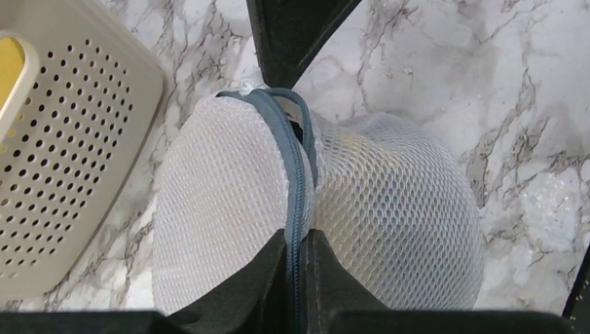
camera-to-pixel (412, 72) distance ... 33.1 centimetres
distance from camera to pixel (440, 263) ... 18.3 centimetres
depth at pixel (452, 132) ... 31.1 centimetres
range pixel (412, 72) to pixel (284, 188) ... 21.6 centimetres
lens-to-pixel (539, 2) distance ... 32.0 centimetres
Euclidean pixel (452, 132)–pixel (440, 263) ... 15.5 centimetres
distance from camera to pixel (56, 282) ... 34.5 centimetres
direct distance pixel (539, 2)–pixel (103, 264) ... 40.6 centimetres
